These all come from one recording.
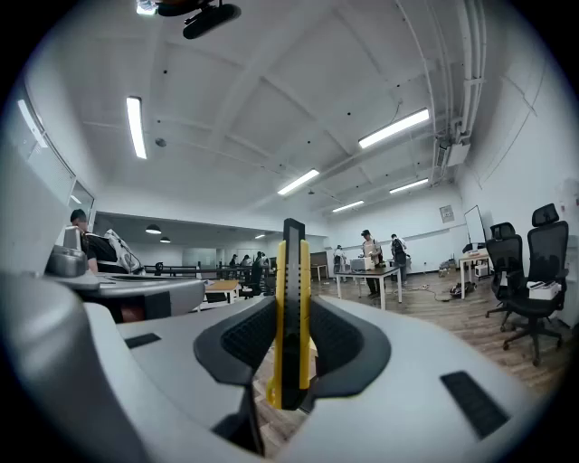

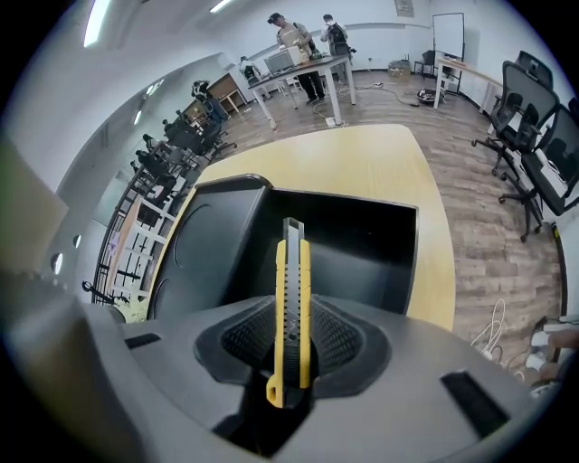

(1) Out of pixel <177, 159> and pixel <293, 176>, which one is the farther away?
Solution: Pixel <177, 159> is further.
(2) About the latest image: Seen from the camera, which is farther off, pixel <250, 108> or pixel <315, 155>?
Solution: Pixel <250, 108>, it's more distant.
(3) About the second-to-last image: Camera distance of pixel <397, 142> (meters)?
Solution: That's 2.27 m.
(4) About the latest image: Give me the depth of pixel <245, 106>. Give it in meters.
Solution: Maybe 3.73 m.
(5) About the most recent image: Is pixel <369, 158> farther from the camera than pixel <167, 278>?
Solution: Yes
